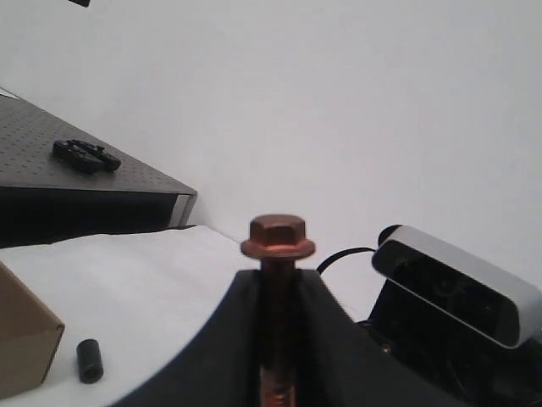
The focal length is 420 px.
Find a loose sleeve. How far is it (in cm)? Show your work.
Position in the image: (90, 360)
Opposite edges: (86, 339), (92, 384)
Apparent span = √((92 − 86)² + (384 − 339)²) = 45 px
Actual span ≈ 3.8 cm
Distance from the camera = focal length × actual span / apparent span = 420 × 3.8 / 45 = 35.5 cm
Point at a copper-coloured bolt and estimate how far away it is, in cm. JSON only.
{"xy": [277, 238], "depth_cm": 11.1}
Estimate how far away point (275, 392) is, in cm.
11.3
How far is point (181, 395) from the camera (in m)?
0.062
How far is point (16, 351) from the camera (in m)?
0.278
